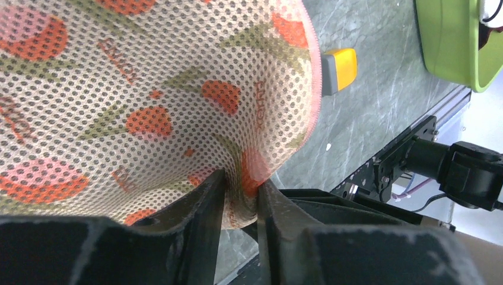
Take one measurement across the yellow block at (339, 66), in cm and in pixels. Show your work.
True size ≈ 4.5 cm
Opposite edges: (339, 49), (340, 91)
Size in pixels = sqrt((340 - 339)^2 + (91 - 49)^2) = 42 px
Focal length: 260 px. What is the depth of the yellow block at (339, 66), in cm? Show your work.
Depth = focal length * true size / size in pixels = 260 * 4.5 / 42 = 27.9 cm
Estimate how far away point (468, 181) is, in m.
0.363
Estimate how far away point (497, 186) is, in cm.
34.0
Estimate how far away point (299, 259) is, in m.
0.042
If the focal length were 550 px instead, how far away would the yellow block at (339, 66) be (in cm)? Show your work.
Depth = focal length * true size / size in pixels = 550 * 4.5 / 42 = 58.9 cm
